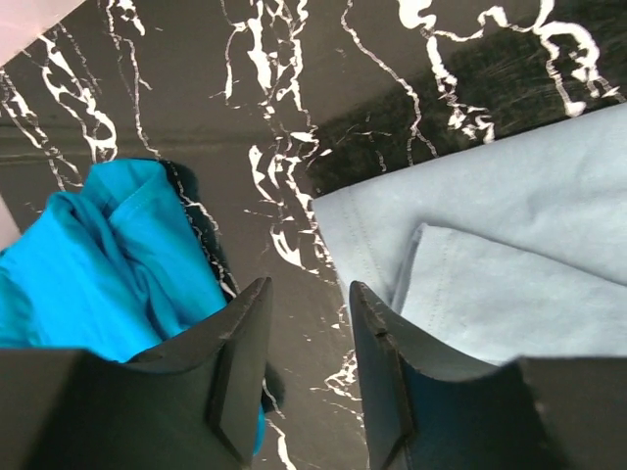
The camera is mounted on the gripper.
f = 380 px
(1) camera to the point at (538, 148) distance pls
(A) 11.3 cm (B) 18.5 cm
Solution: (B)
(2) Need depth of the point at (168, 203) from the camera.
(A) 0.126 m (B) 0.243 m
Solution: (B)
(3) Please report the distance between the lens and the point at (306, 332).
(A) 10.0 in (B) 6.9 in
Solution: (A)
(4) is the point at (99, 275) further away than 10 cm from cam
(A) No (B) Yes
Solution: (B)
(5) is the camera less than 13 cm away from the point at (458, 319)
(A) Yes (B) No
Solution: (B)
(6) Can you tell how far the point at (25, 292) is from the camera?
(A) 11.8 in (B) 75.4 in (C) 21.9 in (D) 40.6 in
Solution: (A)
